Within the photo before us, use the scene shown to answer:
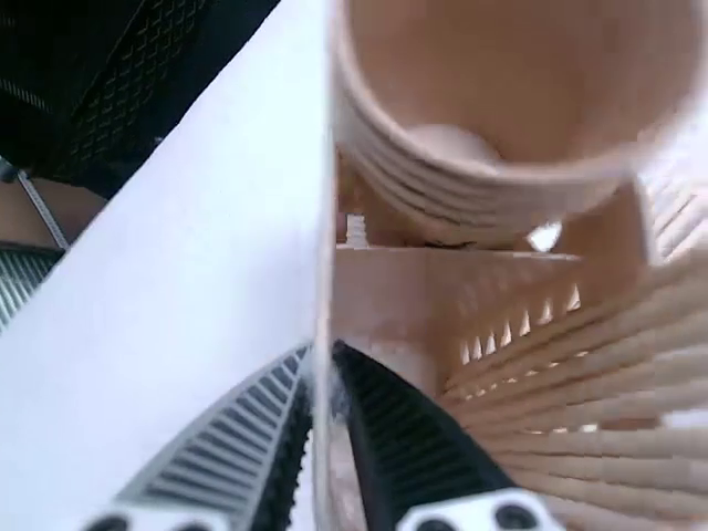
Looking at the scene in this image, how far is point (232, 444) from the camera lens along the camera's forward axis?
9.3 cm

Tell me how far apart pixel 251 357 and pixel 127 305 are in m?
0.12

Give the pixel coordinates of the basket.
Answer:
(503, 325)

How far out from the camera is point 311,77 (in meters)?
0.36

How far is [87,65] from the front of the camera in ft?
1.79

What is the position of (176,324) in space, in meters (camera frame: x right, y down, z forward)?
(-0.125, 0.041, 0.353)

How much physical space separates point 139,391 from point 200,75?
1.422 ft

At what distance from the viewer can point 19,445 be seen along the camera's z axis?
0.39m

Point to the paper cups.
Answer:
[487,122]

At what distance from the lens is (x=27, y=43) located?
1.599ft

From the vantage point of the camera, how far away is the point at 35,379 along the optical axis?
40.0 cm

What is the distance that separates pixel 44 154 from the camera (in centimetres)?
60.3

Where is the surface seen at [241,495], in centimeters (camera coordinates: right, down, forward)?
(-1.8, 3.7, 8.2)

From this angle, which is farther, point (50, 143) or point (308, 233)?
point (50, 143)

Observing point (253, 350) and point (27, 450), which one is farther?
point (27, 450)

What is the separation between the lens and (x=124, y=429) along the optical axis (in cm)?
35.1

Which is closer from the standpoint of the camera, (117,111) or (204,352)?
(204,352)

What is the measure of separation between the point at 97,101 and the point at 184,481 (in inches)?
24.02

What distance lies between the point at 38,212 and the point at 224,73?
0.92 meters
